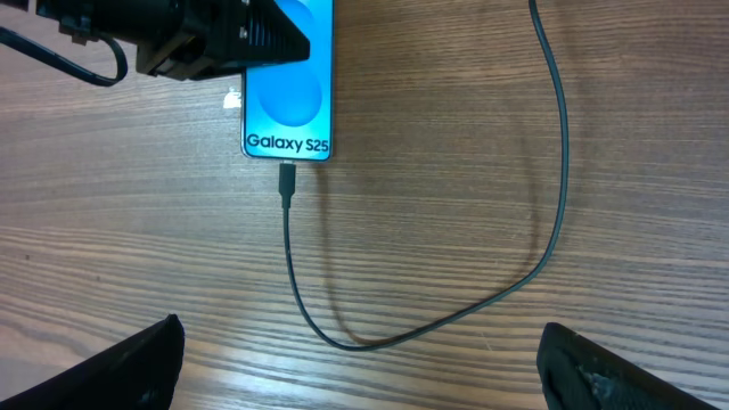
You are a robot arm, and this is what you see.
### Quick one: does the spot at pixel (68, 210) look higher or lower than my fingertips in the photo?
higher

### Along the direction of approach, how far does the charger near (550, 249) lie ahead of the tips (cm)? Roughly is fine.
15

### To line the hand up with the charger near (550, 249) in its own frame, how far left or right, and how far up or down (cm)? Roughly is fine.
right by 13 / down by 6

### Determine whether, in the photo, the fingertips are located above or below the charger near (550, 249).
below

